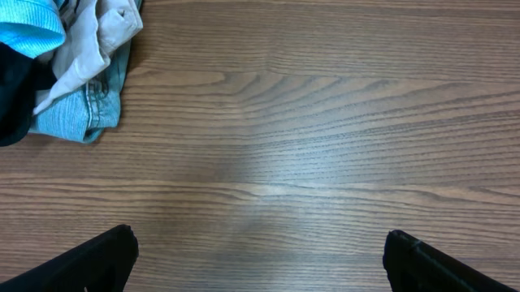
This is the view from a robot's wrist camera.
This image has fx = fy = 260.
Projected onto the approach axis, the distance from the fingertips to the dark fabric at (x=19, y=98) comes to 0.145 m.
